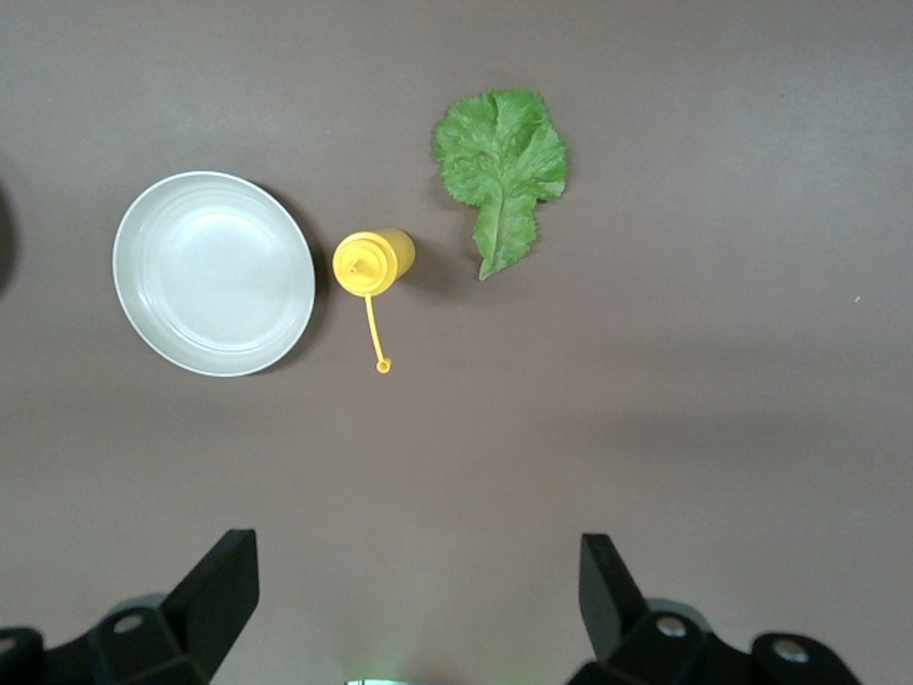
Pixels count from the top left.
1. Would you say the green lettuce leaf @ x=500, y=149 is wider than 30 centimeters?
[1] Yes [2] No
[2] No
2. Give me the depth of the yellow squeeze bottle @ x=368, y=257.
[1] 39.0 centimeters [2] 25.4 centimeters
[1] 39.0 centimeters
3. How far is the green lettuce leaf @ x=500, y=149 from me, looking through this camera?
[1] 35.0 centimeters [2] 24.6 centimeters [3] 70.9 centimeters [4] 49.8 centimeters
[4] 49.8 centimeters
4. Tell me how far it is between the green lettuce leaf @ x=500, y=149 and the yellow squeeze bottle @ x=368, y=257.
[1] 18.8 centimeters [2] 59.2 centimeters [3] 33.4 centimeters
[1] 18.8 centimeters
